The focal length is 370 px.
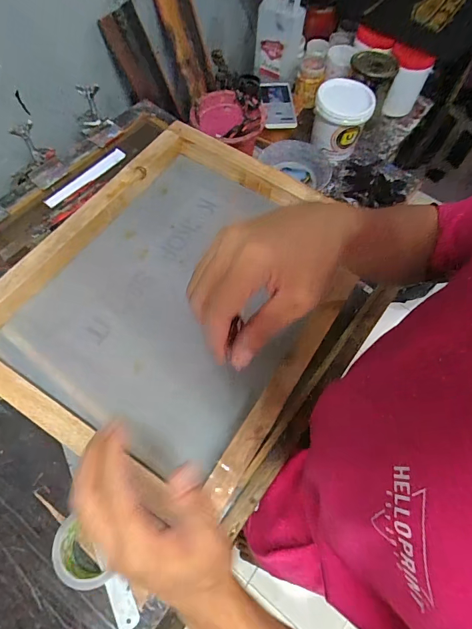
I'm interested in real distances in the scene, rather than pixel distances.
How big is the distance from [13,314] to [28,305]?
0.89 inches

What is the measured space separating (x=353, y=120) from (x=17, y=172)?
2.222 ft

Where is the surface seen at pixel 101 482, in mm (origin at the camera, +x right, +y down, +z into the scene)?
(-91, 112, 251)

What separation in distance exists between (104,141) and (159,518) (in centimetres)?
64.9

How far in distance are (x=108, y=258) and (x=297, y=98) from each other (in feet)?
2.05

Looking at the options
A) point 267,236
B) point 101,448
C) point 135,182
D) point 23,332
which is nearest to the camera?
point 267,236

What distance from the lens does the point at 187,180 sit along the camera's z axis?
63.0cm

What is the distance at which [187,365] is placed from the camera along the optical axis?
0.49 m

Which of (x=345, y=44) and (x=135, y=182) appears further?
(x=345, y=44)

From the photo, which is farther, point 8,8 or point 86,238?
point 8,8

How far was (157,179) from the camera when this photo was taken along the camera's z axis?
2.048 ft

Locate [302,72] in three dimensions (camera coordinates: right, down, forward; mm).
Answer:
(158, -575, 890)

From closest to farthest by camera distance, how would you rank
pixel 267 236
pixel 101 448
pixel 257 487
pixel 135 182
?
1. pixel 267 236
2. pixel 101 448
3. pixel 257 487
4. pixel 135 182

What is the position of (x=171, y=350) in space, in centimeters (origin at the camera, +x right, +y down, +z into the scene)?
(-8.5, 4.7, 49.7)

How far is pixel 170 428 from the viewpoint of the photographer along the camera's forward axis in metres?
0.47

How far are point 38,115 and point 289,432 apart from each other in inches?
26.83

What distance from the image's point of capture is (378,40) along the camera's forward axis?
2.645 feet

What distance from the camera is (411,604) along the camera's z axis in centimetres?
21.4

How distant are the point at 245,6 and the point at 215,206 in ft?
2.13

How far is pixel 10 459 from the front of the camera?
59.0 cm

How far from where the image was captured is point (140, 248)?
588mm

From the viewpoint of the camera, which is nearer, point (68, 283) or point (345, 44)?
point (68, 283)

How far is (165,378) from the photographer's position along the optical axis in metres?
0.49
